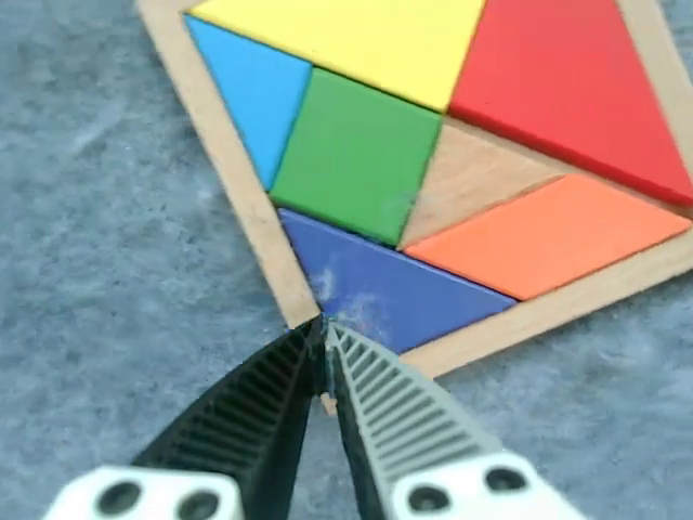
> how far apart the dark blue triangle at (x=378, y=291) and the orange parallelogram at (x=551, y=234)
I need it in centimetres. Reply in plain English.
That's roughly 4.8 centimeters.
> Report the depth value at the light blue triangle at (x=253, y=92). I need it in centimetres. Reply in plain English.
About 12.6 centimeters.
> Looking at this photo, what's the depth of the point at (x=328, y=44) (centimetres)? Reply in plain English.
12.5 centimeters from the camera.
